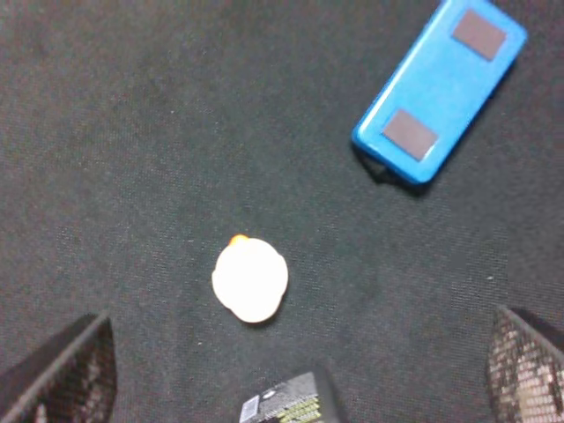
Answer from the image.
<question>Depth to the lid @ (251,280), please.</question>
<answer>32.7 centimeters</answer>
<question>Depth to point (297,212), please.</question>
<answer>34.4 centimeters</answer>
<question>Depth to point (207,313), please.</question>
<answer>34.4 centimeters</answer>
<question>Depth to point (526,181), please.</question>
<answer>34.4 centimeters</answer>
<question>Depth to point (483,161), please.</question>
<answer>34.4 centimeters</answer>
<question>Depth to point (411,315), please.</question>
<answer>34.5 centimeters</answer>
